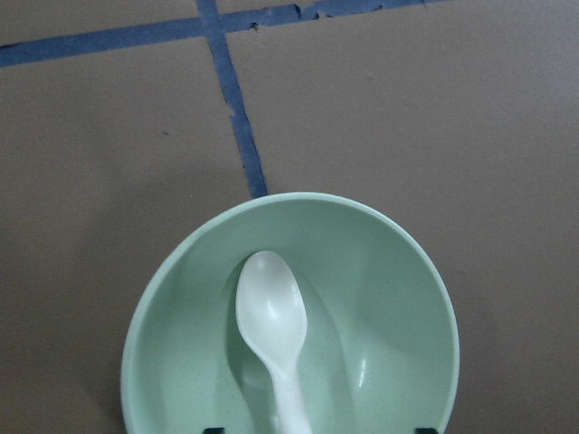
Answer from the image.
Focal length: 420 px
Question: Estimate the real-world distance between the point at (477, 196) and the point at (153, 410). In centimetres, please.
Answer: approximately 21.0 cm

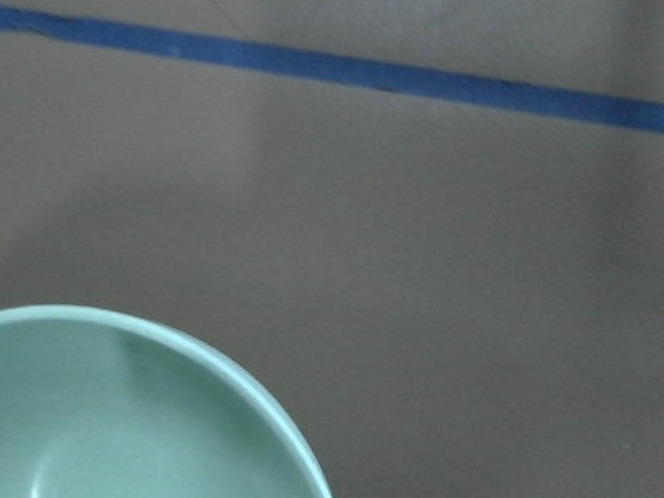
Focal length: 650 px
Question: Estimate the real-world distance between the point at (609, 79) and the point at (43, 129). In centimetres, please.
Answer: approximately 19.9 cm

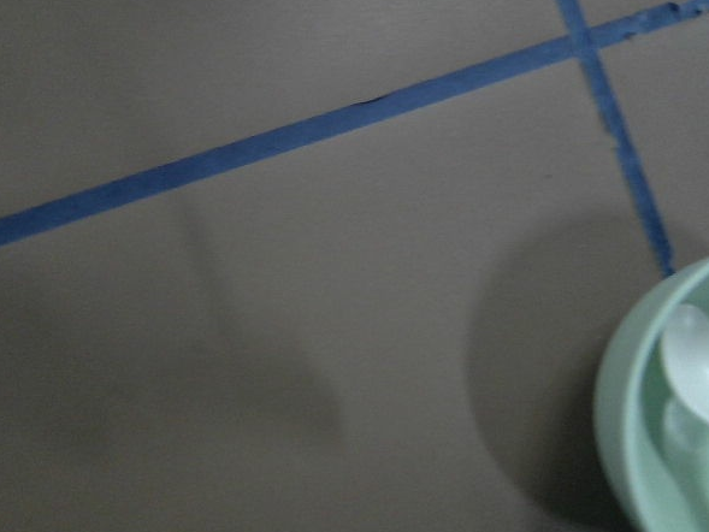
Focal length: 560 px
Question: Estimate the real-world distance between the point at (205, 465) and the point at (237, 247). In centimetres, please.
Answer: approximately 8.9 cm

